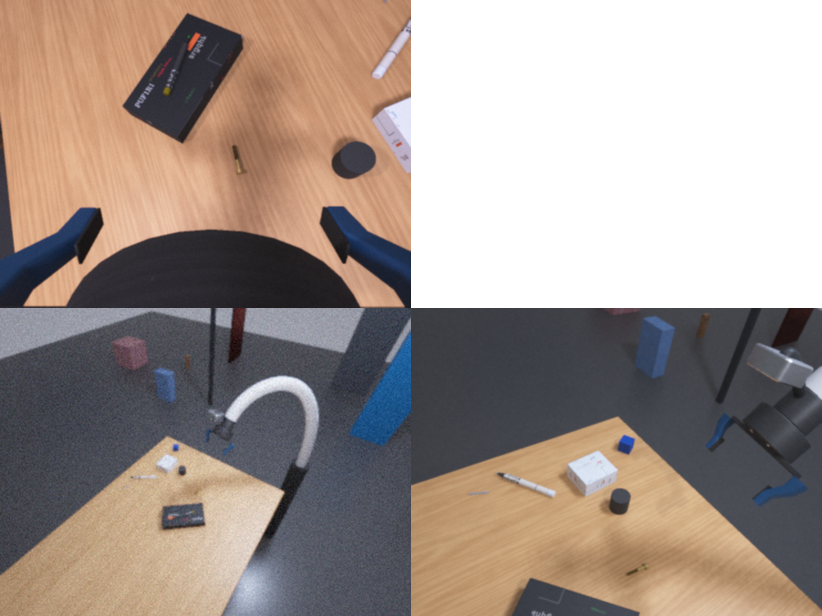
Question: What's the camera's distance to the cylinder at (353, 159)?
Answer: about 12.6 inches

Question: What's the camera's distance to pixel (106, 36)?
Answer: about 18.5 inches

Question: What's the camera's distance to the marker at (392, 51)?
Answer: about 14.7 inches

